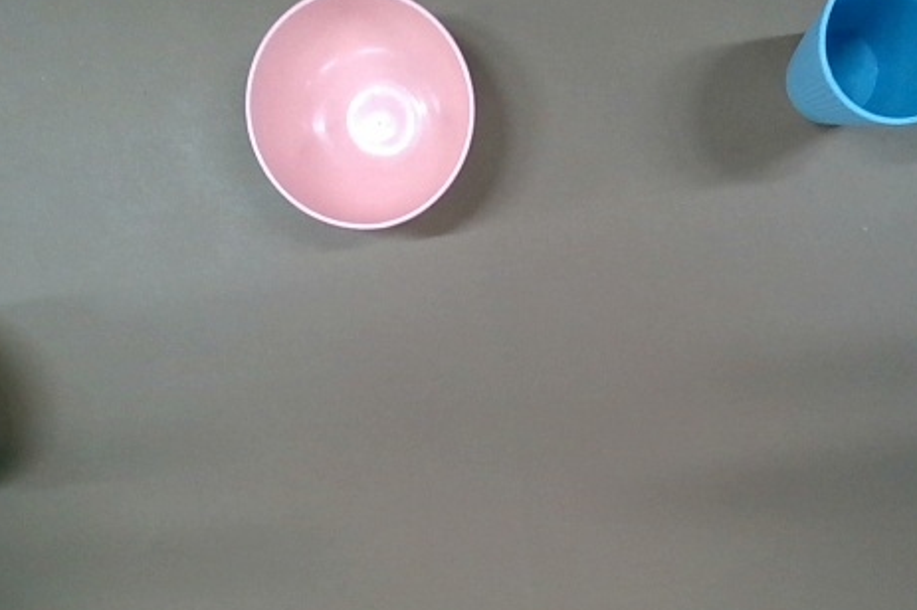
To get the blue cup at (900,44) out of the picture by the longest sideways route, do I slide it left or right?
left

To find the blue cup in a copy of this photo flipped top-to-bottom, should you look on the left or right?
right

